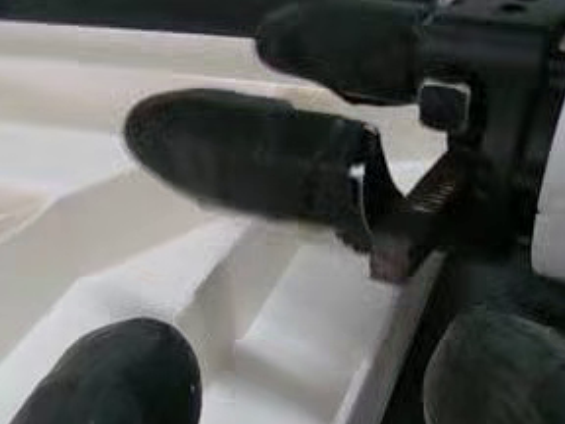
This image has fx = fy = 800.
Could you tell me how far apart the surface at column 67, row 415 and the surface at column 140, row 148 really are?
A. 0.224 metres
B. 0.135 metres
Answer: B. 0.135 metres
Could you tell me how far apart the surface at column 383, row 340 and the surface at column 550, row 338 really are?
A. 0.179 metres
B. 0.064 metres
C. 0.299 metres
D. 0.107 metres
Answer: D. 0.107 metres
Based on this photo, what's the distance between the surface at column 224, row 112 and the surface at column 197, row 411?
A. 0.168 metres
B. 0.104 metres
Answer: B. 0.104 metres
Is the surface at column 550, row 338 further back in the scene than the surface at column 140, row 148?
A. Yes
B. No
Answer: B. No
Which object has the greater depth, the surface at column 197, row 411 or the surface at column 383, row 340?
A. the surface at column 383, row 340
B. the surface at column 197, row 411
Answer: A. the surface at column 383, row 340
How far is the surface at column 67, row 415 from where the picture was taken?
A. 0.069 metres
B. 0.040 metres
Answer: A. 0.069 metres
